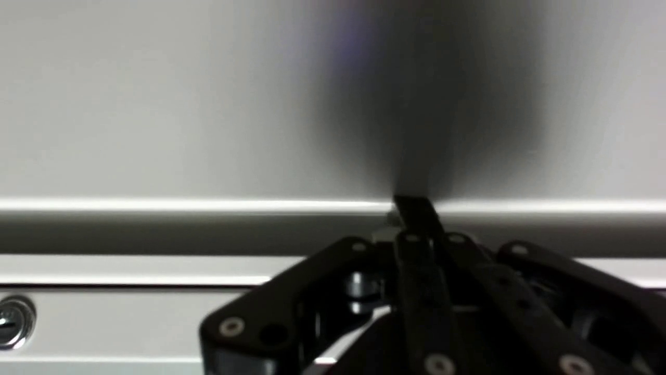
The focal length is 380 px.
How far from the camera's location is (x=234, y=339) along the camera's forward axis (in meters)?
0.087

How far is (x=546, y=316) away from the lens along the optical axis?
8.6cm

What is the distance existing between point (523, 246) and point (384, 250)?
0.146 feet

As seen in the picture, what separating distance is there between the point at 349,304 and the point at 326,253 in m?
0.019

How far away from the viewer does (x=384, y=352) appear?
0.084 m

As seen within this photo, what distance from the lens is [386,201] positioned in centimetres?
18.7

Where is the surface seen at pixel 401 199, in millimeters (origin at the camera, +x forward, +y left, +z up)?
(177, -31, -5)

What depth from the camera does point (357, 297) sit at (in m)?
0.123

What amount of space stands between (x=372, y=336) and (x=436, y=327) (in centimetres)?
1.6

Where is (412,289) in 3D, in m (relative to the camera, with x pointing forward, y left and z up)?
(0.097, -0.020, -0.026)

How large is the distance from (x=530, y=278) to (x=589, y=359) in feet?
0.143

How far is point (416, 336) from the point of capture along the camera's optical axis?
79 millimetres

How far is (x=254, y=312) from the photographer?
96 millimetres

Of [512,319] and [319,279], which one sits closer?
[512,319]

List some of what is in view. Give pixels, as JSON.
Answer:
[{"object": "lock", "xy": [15, 321]}]

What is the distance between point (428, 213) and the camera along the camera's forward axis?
157mm
